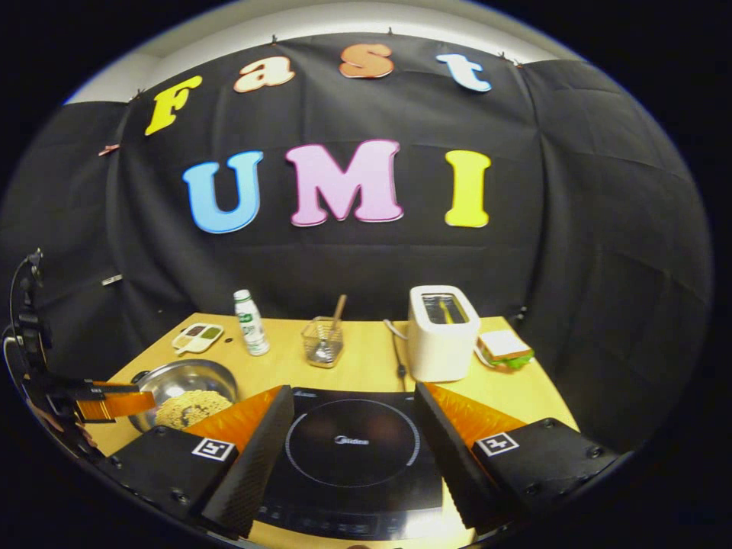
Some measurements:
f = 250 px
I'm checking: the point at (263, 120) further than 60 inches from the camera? nope
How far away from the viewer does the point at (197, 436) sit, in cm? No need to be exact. 6 centimetres
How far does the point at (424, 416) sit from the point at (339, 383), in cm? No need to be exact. 45 centimetres
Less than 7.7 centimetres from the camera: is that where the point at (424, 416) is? nope
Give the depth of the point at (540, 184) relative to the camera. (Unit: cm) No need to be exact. 75 centimetres
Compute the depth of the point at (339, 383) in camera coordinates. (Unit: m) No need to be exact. 0.51 metres
